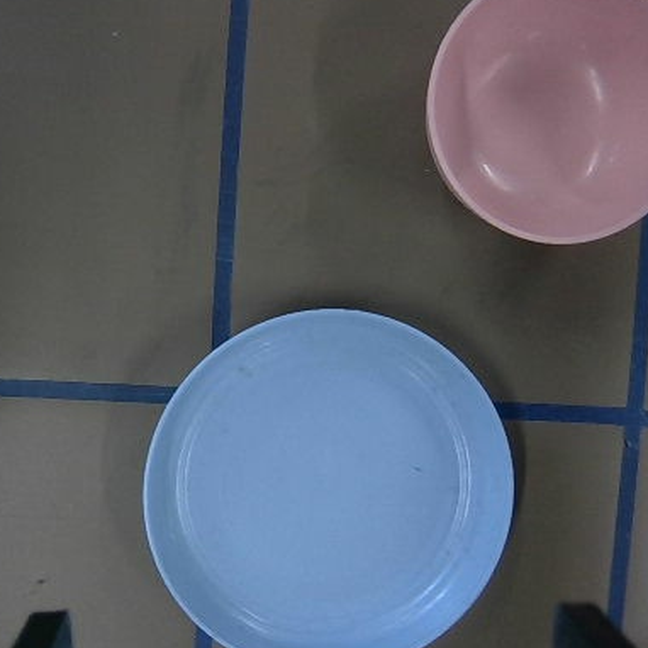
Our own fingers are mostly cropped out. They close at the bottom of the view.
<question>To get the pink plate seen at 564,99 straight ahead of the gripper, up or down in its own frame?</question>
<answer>The gripper should go up.</answer>
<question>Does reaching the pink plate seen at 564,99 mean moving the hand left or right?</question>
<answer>Right, as far as I can tell.</answer>
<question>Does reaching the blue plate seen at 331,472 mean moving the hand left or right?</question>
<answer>Right, as far as I can tell.</answer>
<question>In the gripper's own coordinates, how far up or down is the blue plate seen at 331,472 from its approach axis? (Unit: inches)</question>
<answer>Move 1.9 in down.</answer>
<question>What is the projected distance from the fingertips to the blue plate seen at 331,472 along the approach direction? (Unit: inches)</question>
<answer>11.2 in or so.</answer>
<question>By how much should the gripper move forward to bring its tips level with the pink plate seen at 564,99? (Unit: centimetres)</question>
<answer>It's 28.8 cm.</answer>
